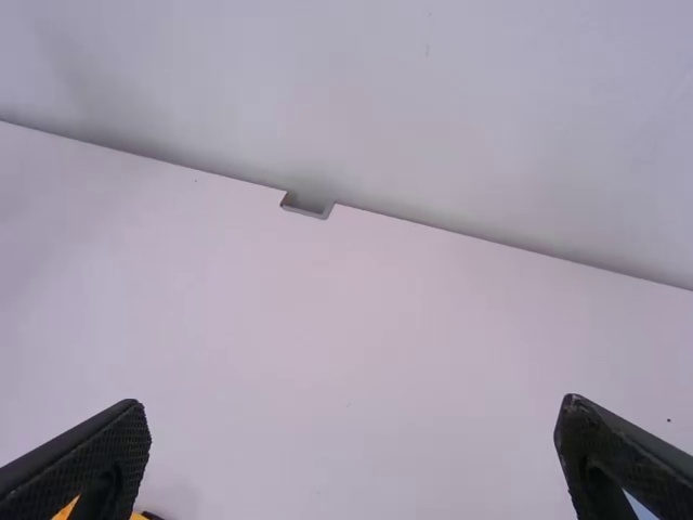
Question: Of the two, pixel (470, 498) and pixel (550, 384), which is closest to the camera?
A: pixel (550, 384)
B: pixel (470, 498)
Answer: B

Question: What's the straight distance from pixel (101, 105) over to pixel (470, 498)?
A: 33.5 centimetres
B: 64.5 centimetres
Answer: B

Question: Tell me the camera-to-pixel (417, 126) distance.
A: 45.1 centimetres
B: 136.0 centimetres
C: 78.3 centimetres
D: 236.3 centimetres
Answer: A

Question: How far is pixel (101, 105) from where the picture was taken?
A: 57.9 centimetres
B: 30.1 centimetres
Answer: A

